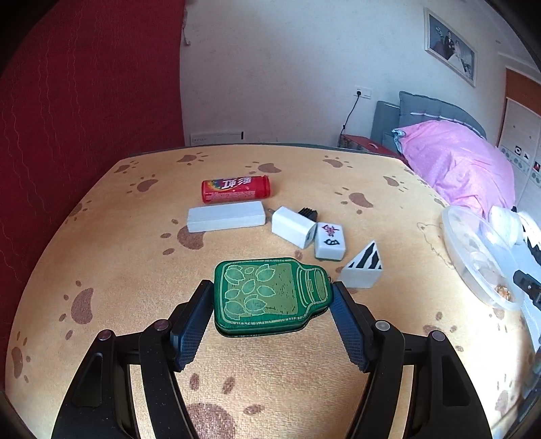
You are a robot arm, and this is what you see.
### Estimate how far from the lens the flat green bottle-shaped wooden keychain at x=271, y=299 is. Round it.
~10 cm

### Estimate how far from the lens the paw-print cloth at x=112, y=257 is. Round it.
~19 cm

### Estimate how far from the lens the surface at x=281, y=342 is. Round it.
~15 cm

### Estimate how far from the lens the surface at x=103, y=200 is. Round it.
~28 cm

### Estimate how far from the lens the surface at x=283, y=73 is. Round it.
~118 cm

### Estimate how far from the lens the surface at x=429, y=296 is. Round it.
~18 cm

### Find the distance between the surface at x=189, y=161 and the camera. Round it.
~38 cm

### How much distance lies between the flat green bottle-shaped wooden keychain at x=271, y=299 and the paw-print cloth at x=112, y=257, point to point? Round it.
~21 cm

